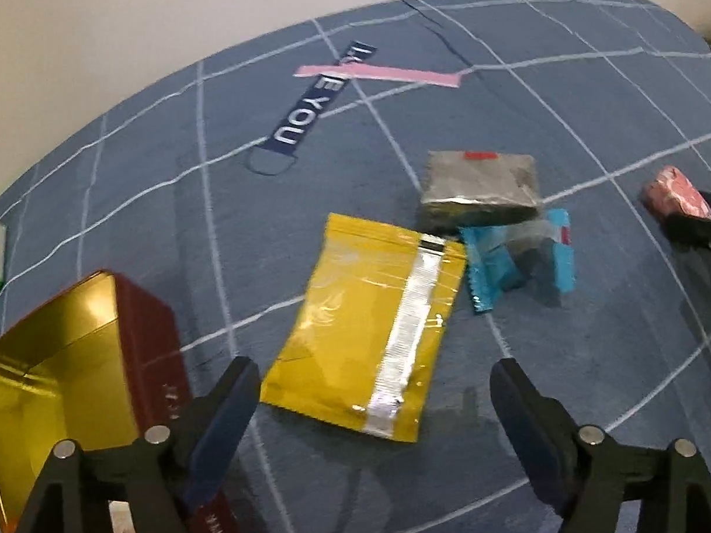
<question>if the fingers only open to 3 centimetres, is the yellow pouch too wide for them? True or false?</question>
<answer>True</answer>
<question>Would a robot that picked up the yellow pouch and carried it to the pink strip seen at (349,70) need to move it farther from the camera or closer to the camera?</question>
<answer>Farther</answer>
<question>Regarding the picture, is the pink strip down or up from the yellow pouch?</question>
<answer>Up</answer>
